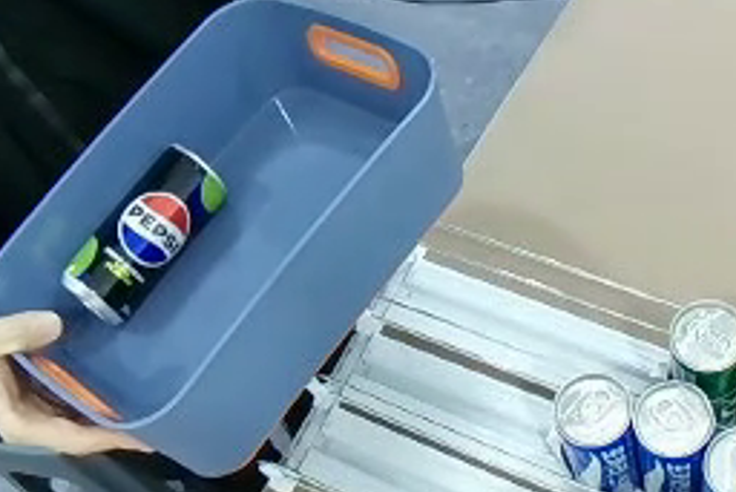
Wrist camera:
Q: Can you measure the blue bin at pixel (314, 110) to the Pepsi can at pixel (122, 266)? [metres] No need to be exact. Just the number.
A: 0.18
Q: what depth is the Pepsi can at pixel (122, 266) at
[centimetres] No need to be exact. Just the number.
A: 62
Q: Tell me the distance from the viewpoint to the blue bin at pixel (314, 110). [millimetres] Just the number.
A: 697
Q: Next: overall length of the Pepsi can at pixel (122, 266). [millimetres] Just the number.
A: 118
